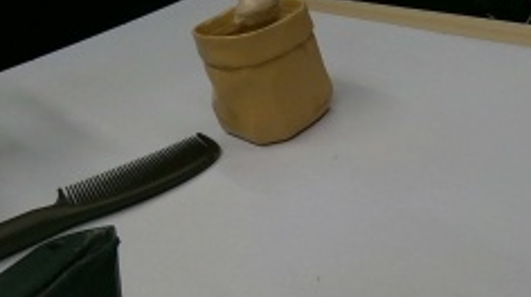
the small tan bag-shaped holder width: 0.075 metres
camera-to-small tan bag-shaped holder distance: 0.301 metres
